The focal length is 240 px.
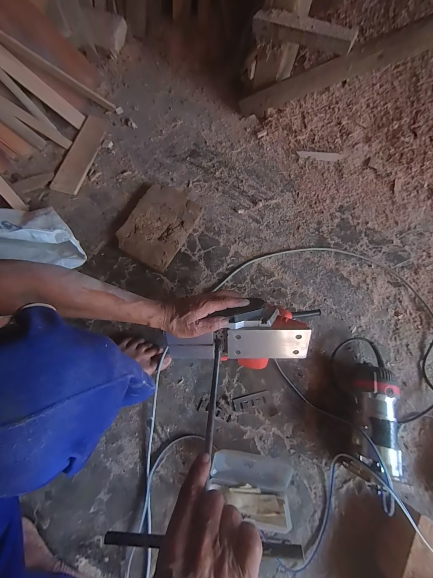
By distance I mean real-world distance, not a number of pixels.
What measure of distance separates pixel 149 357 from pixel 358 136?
892 mm

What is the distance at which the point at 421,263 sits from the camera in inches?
25.63

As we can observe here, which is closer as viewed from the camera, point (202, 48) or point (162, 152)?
point (162, 152)

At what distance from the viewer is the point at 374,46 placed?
1.693 feet

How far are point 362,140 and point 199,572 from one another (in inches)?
39.49

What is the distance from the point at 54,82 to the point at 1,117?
7.19 inches

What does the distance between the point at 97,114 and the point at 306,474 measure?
45.67 inches

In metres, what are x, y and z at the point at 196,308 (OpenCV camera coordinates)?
(-0.035, 0.034, 0.422)

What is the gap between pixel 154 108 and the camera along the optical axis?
0.81 meters

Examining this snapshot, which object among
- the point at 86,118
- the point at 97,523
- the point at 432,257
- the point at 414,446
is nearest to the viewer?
the point at 97,523

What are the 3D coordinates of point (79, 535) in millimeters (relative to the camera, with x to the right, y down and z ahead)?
(-259, 467, 450)

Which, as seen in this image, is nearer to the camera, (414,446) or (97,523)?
(97,523)

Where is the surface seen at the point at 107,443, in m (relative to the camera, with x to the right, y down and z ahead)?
(-0.229, 0.323, 0.497)

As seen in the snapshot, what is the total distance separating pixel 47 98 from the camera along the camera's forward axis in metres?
0.71

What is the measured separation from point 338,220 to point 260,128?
39.9 cm

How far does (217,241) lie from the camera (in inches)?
25.78

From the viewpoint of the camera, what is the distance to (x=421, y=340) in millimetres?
572

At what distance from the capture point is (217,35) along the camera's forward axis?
0.82 meters

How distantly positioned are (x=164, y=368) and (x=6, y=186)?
2.198 feet

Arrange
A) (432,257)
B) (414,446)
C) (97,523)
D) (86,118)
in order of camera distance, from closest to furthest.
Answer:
1. (97,523)
2. (414,446)
3. (432,257)
4. (86,118)

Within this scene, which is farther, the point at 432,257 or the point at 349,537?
the point at 432,257

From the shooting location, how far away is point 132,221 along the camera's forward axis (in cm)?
64.4

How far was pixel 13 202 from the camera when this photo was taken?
67.1 cm
